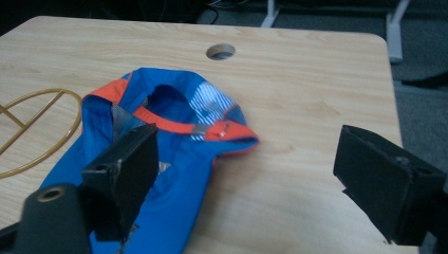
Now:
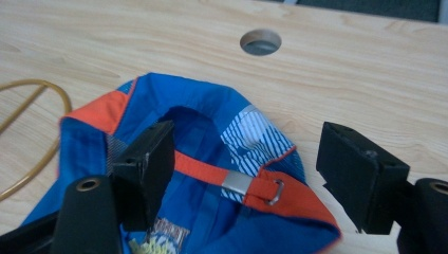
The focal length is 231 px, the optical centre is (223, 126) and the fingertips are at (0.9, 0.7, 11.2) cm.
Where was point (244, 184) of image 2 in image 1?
[205, 129]
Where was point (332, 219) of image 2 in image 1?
[255, 135]
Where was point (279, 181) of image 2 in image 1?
[226, 124]
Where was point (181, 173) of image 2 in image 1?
[165, 131]
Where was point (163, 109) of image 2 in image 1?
[150, 90]
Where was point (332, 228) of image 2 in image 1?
[254, 139]
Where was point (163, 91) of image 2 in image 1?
[150, 78]
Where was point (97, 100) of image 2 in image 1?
[108, 84]
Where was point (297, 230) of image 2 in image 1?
[235, 144]
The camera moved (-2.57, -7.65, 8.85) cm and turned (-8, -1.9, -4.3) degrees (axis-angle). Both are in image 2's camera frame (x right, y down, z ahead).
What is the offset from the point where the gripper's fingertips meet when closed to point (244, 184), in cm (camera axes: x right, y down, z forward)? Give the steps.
Match in image 1: (205, 129)
Lens distortion: small
Corrected for the turn = (205, 129) rotated by (8, 1.9, 4.3) degrees = (214, 96)
Disparity in y = 96 - 184 = -88 px
Pixels from centre = 96 - 126 = -30 px
Depth = (focal length * move down - pixels from centre * move ahead) / disparity = (231 * (-7.65) - (-30) * 8.85) / (-88) = (-1767.15 - (-265.5)) / (-88) = -1501.65 / (-88) = 17.1 cm
Right of the camera = (x - centre x) * depth / focal length = (244 - 223) * 17.1 / 231 = 1.6 cm
Down from the camera = (y - centre y) * depth / focal length = (184 - 126) * 17.1 / 231 = 4.3 cm
From the fingertips = (right, down, depth) - fingertips = (1.6, 4.3, 17.1) - (0.9, 0.7, 11.2) = (0.7, 3.6, 5.9) cm
If I closed now, would that point be between the fingertips? no
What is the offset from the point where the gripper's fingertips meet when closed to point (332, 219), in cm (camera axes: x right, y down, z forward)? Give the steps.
Match in image 1: (255, 135)
Lens distortion: small
Corrected for the turn = (255, 135) rotated by (8, 1.9, 4.3) degrees = (263, 105)
Disparity in y = 105 - 219 = -114 px
Pixels from centre = 105 - 126 = -21 px
Depth = (focal length * move down - pixels from centre * move ahead) / disparity = (231 * (-7.65) - (-21) * 8.85) / (-114) = (-1767.15 - (-185.85)) / (-114) = -1581.3 / (-114) = 13.9 cm
Right of the camera = (x - centre x) * depth / focal length = (332 - 223) * 13.9 / 231 = 6.6 cm
Down from the camera = (y - centre y) * depth / focal length = (219 - 126) * 13.9 / 231 = 5.6 cm
From the fingertips = (right, down, depth) - fingertips = (6.6, 5.6, 13.9) - (0.9, 0.7, 11.2) = (5.7, 4.9, 2.7) cm
If I closed now, would that point be between the fingertips? no
